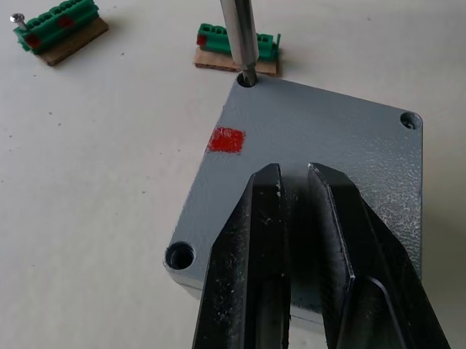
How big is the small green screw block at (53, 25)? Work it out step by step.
True size ≈ 4.7 cm
Edges: (21, 45), (93, 1)
Apparent size = √((93 − 21)² + (45 − 1)²) = 84 px
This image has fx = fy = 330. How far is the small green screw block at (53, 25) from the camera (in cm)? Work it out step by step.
Distance = focal length × true size / apparent size = 330 × 4.7 / 84 = 18.5 cm
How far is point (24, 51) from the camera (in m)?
0.195
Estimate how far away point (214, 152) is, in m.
0.106
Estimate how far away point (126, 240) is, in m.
0.146
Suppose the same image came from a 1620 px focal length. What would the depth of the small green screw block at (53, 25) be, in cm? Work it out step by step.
Distance = focal length × true size / apparent size = 1620 × 4.7 / 84 = 90.6 cm
